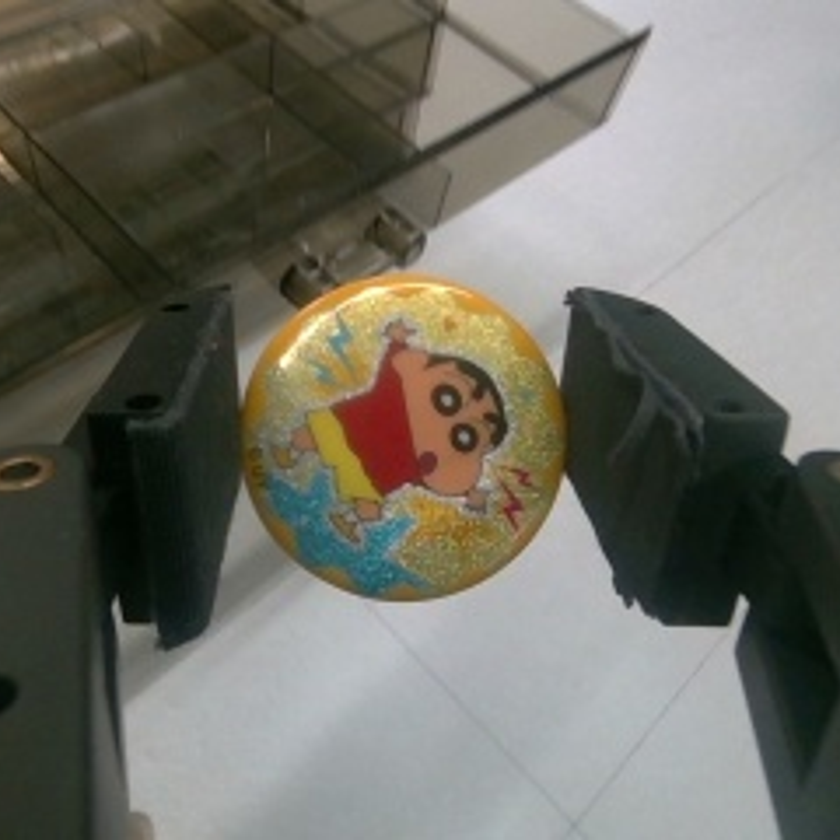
Query: How wide should I open the fingers to get around the round badge at (404, 421)?
Result: 0.039 m
